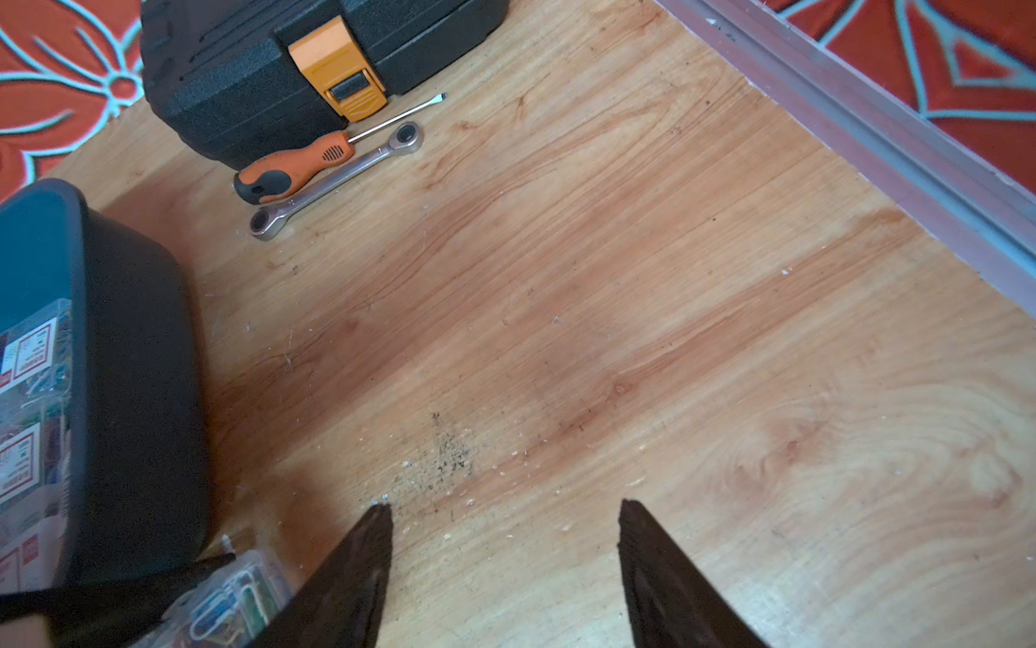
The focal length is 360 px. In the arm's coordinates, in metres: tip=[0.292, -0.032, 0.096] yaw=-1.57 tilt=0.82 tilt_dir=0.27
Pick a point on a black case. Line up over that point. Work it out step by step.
Black case: at (228, 88)
Where the gripper would land: (557, 489)
Offset right in the image ≈ -0.182 m
Offset up in the image ≈ 0.206 m
Image right, in the arm's axes = (cos(yaw), sin(yaw)) = (cos(-1.57), sin(-1.57)) = (0.001, -1.000)
Image up, in the arm's axes = (-sin(yaw), cos(yaw)) = (1.000, 0.001)
Move = offset right × image right + offset up × image up = -0.182 × (0.001, -1.000) + 0.206 × (1.000, 0.001) = (0.206, 0.182) m
New position = tip + move = (0.292, -0.032) + (0.206, 0.182) = (0.498, 0.150) m
Length of the move = √(0.206² + 0.182²) = 0.275 m
Already lined up (within 0.02 m)? 0.275 ≥ 0.02, so no
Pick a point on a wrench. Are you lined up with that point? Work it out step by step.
Wrench: at (271, 217)
Where the gripper would land: (557, 489)
Offset right in the image ≈ -0.195 m
Offset up in the image ≈ 0.158 m
Image right, in the arm's axes = (cos(yaw), sin(yaw)) = (cos(-1.57), sin(-1.57)) = (0.001, -1.000)
Image up, in the arm's axes = (-sin(yaw), cos(yaw)) = (1.000, 0.001)
Move = offset right × image right + offset up × image up = -0.195 × (0.001, -1.000) + 0.158 × (1.000, 0.001) = (0.158, 0.195) m
New position = tip + move = (0.292, -0.032) + (0.158, 0.195) = (0.450, 0.163) m
Length of the move = √(0.158² + 0.195²) = 0.251 m
Lined up (within 0.02 m)? 0.251 ≥ 0.02, so no
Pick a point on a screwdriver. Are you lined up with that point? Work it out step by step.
Screwdriver: at (278, 174)
Where the gripper would land: (557, 489)
Offset right in the image ≈ -0.181 m
Offset up in the image ≈ 0.180 m
Image right, in the arm's axes = (cos(yaw), sin(yaw)) = (cos(-1.57), sin(-1.57)) = (0.001, -1.000)
Image up, in the arm's axes = (-sin(yaw), cos(yaw)) = (1.000, 0.001)
Move = offset right × image right + offset up × image up = -0.181 × (0.001, -1.000) + 0.180 × (1.000, 0.001) = (0.180, 0.181) m
New position = tip + move = (0.292, -0.032) + (0.180, 0.181) = (0.472, 0.149) m
Length of the move = √(0.180² + 0.181²) = 0.255 m
Lined up (within 0.02 m)? 0.255 ≥ 0.02, so no
